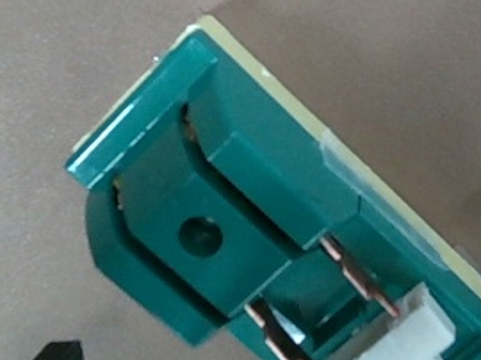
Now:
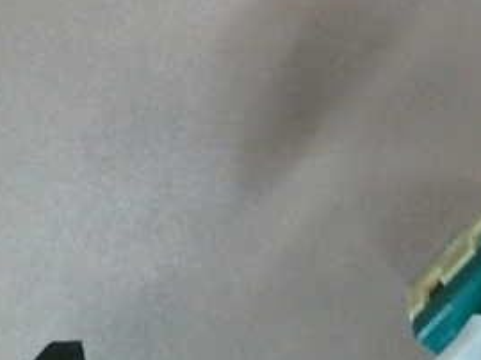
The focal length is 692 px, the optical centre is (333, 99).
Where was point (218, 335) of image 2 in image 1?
out of view
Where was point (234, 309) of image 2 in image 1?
out of view
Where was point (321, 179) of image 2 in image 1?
out of view
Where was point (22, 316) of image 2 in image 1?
out of view
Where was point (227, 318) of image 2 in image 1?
out of view
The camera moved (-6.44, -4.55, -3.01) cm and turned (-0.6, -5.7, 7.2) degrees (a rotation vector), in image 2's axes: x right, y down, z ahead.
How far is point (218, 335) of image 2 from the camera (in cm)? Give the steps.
In image 1: out of view, so can't triangulate
Depth by eye: about 22.1 cm
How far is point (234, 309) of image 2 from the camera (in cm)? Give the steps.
In image 1: out of view, so can't triangulate
Depth by eye: about 21.8 cm
